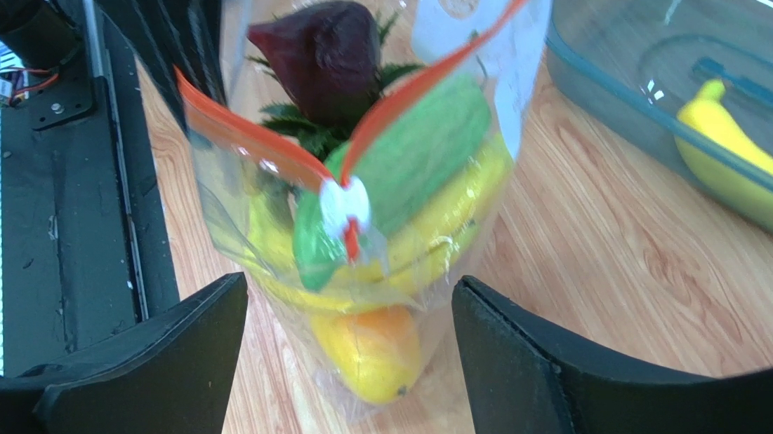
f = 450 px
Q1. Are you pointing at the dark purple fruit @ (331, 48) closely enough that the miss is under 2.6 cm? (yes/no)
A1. No.

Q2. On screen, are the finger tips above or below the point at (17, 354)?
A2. Above.

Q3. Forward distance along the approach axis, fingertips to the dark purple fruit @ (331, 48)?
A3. ~8.8 cm.

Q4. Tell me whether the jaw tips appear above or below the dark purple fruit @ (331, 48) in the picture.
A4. Below.

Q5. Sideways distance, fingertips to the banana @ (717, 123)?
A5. 27.0 cm right.

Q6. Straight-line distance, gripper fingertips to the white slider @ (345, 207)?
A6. ~3.7 cm.

